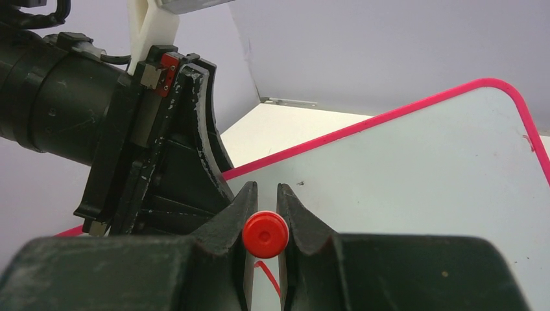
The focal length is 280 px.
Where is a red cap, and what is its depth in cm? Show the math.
Location: (266, 228)
Opposite edges: (265, 211), (265, 258)
Span in pixels = 258 − 211 = 47 px
Real span ≈ 1.3 cm
Depth = focal length × real span ÷ span in pixels = 280 × 1.3 ÷ 47 = 7.7 cm
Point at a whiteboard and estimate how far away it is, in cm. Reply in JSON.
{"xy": [436, 168], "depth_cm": 18.7}
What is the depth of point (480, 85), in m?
0.192
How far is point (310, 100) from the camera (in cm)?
81.8
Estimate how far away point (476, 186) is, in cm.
18.6
